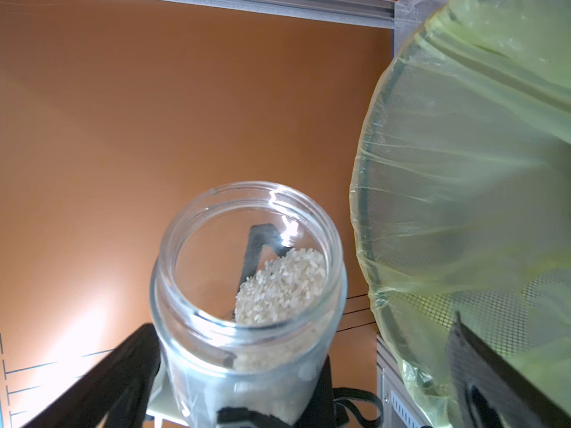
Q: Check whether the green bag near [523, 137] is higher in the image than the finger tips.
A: Yes.
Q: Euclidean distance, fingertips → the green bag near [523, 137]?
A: 238 millimetres.
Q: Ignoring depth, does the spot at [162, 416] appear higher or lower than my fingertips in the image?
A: Lower.
